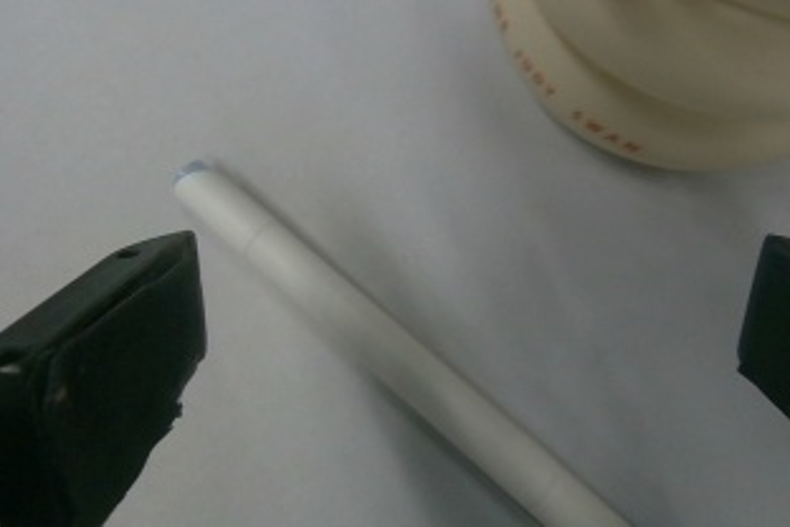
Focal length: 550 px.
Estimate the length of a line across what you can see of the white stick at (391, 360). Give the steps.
True size ≈ 1.3 cm
Endpoints: (377, 377), (411, 339)
Apparent size = √((411 - 377)² + (377 - 339)²) = 51 px
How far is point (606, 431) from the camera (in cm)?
13.6
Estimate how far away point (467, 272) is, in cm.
14.5
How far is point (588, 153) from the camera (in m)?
0.149
